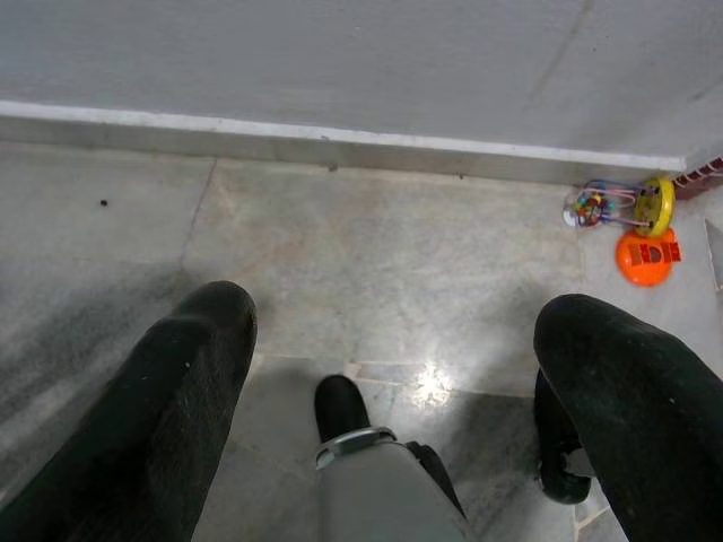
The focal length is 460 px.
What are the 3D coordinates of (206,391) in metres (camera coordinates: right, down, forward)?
(-0.025, 0.019, 0.073)

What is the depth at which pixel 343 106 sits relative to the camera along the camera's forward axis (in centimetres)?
56.6

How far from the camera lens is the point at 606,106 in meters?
0.525

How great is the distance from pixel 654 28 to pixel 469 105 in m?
0.192

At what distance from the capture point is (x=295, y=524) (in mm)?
609

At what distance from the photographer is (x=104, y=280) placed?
660 mm

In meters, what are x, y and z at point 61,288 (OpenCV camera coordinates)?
(-0.434, 0.023, 0.656)

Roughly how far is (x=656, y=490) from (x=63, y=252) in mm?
769

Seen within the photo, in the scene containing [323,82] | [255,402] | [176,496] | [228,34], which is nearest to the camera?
[176,496]

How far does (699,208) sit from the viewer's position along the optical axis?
0.721 m

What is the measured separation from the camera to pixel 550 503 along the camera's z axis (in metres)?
0.632

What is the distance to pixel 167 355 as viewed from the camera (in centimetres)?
6.9

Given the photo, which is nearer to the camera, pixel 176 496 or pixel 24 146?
pixel 176 496

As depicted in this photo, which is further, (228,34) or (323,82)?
(323,82)

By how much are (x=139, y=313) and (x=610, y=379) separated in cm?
68.1

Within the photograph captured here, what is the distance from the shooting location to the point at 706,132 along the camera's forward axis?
1.853 feet

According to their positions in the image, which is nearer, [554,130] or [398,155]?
[554,130]

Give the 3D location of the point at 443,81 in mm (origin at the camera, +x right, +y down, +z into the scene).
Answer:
(85, -207, 502)

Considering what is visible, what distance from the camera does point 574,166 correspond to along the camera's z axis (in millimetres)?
647

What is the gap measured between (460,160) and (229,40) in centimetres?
34.4

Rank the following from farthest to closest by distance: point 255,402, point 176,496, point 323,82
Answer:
point 255,402, point 323,82, point 176,496

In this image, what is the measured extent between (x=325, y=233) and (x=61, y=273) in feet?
1.258

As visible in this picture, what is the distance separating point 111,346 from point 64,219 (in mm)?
202
